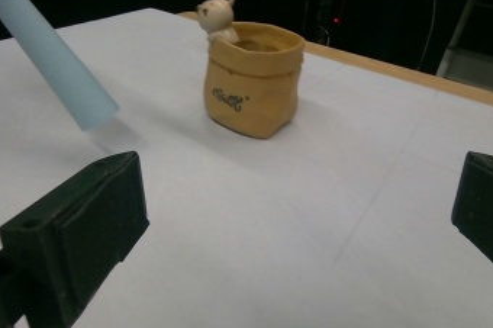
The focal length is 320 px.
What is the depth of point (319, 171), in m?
0.243
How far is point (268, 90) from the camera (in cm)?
24.6
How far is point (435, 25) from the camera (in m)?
1.442
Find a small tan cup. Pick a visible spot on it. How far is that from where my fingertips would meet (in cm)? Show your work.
Where the fingertips would meet: pixel (297, 172), depth ≈ 11.2 cm
Small tan cup: pixel (253, 77), depth ≈ 23.8 cm
Forward = object depth − fingertip depth = 23.8 − 11.2 = 12.6 cm
Right of the fingertips ≈ -2.3 cm
Down from the fingertips ≈ -6.4 cm
Distance = √(forward² + right² + down²) = √(12.6² + (-2.3)² + (-6.4)²) = 14.3 cm
